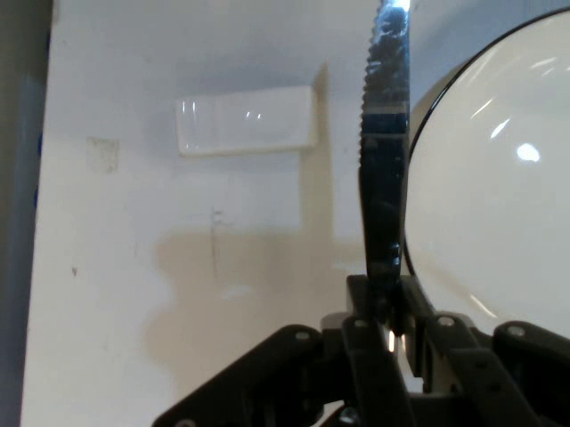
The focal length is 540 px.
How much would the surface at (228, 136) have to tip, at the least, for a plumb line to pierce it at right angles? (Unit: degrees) 2°
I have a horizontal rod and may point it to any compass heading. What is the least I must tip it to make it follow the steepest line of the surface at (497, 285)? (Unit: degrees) 9°
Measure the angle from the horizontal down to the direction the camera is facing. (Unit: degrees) 81°
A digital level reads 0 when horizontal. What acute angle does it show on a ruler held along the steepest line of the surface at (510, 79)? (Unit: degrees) 37°
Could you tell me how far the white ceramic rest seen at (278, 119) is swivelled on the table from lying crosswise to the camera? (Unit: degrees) 5°
